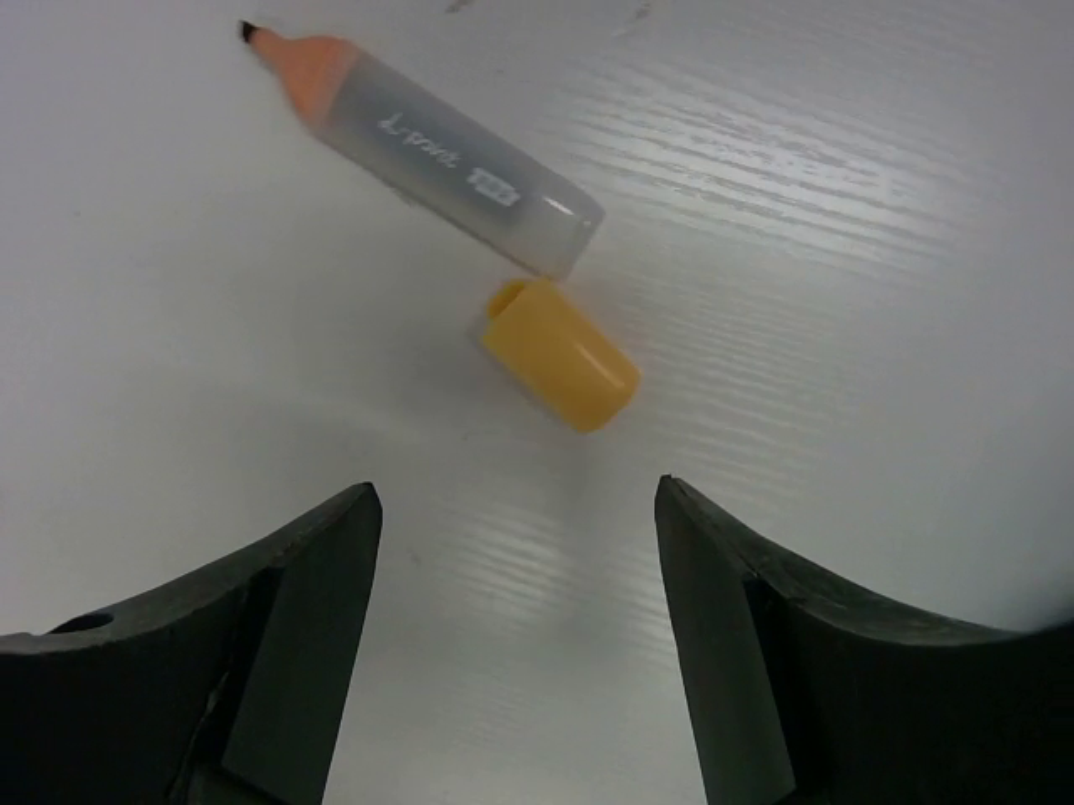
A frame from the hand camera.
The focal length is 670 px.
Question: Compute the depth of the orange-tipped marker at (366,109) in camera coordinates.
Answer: ~0.170 meters.

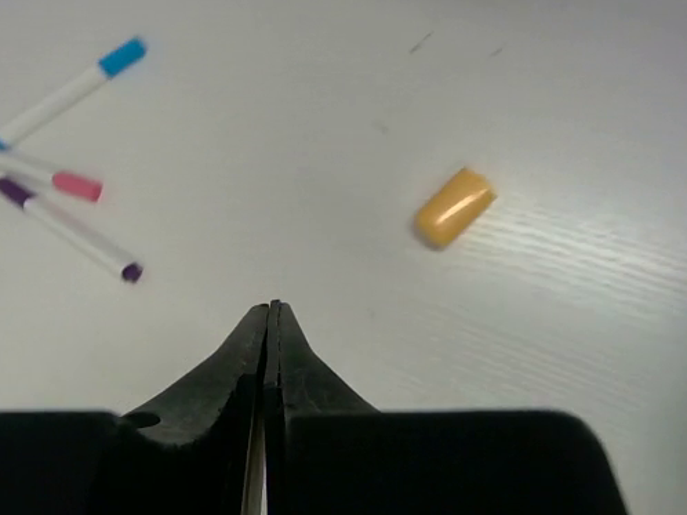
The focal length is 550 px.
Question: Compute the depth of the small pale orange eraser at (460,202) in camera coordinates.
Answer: ~0.289 meters.

